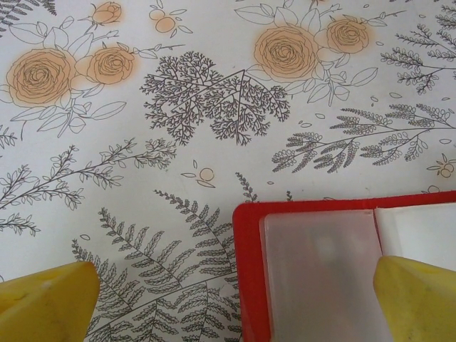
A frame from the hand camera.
Sideways move to line up with the red cover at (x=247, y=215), please. Give it in millimetres. -> 6 mm right
what depth is the red cover at
Give it in millimetres. -> 136 mm
